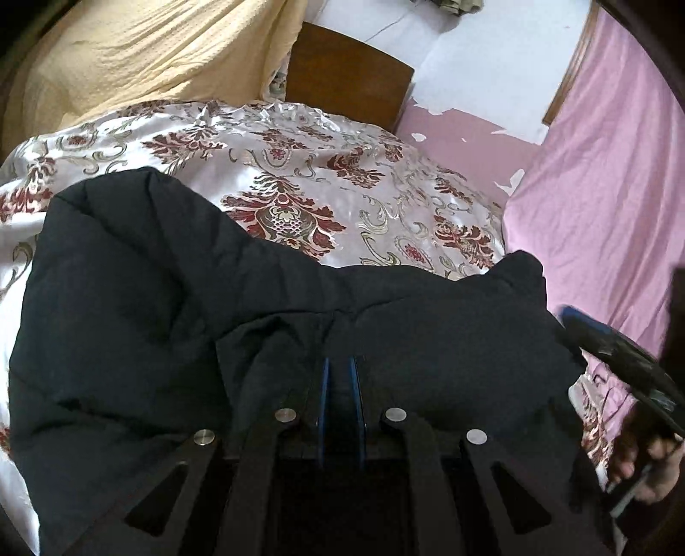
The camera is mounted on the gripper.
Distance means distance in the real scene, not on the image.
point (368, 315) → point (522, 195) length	780 millimeters
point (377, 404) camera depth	81 millimeters
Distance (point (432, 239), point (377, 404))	417 millimeters
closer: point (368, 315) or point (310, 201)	point (368, 315)
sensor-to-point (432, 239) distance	443 millimeters
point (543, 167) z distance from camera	539 millimeters
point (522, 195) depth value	607 millimeters
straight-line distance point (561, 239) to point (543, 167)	227 millimeters
